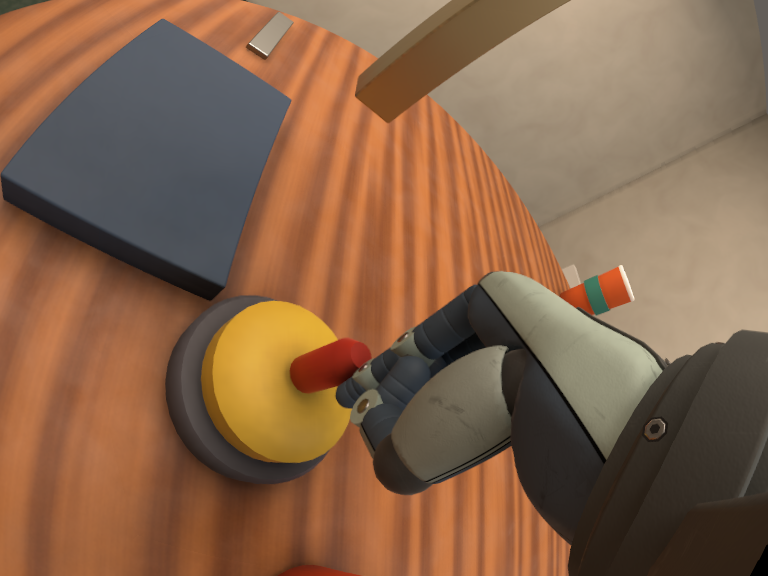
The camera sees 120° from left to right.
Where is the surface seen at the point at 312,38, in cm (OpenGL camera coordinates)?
(-10.8, 37.5, -45.4)

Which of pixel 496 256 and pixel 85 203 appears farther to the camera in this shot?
pixel 496 256

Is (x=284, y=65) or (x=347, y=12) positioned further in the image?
(x=347, y=12)

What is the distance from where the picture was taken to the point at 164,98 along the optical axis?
21.0 cm

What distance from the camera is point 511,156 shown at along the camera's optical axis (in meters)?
2.712

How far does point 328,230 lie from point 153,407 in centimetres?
21.5

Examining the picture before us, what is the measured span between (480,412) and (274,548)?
19.5cm

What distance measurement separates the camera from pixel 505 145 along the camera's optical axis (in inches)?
103.30

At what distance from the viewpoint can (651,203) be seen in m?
2.559

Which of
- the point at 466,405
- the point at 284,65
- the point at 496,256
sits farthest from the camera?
the point at 496,256

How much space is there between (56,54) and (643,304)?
320.1 cm

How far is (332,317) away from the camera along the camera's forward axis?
29.5cm

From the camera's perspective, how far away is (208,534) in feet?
0.519

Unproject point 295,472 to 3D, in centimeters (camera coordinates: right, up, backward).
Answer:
(-5.1, -10.7, -18.9)

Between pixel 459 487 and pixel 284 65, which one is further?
pixel 284 65

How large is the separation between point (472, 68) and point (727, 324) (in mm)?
2561

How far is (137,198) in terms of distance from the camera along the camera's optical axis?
17.8 cm

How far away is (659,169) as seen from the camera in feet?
8.434

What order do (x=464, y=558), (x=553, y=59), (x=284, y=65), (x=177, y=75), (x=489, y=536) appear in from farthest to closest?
(x=553, y=59) → (x=284, y=65) → (x=489, y=536) → (x=464, y=558) → (x=177, y=75)

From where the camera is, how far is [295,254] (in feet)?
0.951

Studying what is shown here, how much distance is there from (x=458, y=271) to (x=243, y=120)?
0.334 m

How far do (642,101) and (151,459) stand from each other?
3245 mm

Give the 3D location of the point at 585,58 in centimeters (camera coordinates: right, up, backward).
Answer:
(137.8, 156.9, -188.8)
